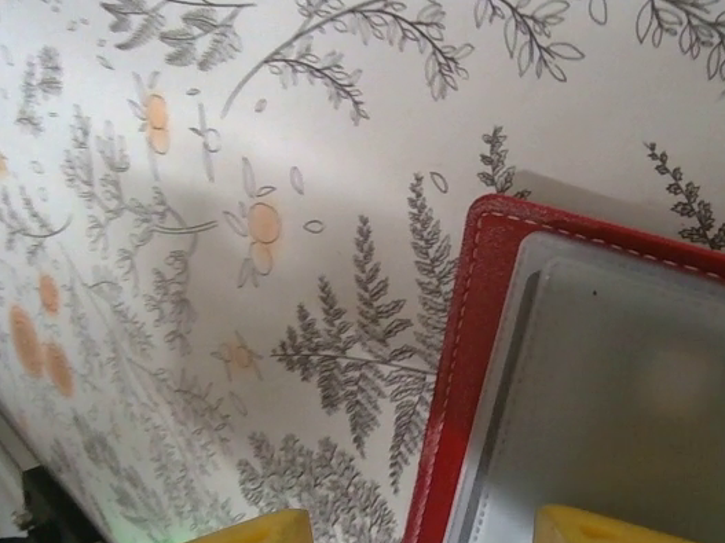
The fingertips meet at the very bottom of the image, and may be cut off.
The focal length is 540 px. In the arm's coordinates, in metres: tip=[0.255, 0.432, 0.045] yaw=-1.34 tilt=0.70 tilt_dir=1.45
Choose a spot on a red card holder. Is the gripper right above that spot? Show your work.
Red card holder: at (500, 223)
Going straight down, the gripper lands at: (485, 484)
Gap right in the picture ~ 0.003 m
Gap up in the picture ~ 0.052 m
Picture right, in the arm's axes = (cos(yaw), sin(yaw)) = (cos(-1.34), sin(-1.34)) = (0.229, -0.973)
Picture up, in the arm's axes = (-sin(yaw), cos(yaw)) = (0.973, 0.229)
Move = gap right * picture right + gap up * picture up = 0.003 * (0.229, -0.973) + 0.052 * (0.973, 0.229) = (0.051, 0.009) m
Target = tip + move = (0.255, 0.432) + (0.051, 0.009) = (0.306, 0.441) m
Distance to move = sqrt(0.051**2 + 0.009**2) = 0.052 m
Lined up (within 0.02 m)? 0.052 >= 0.02, so no
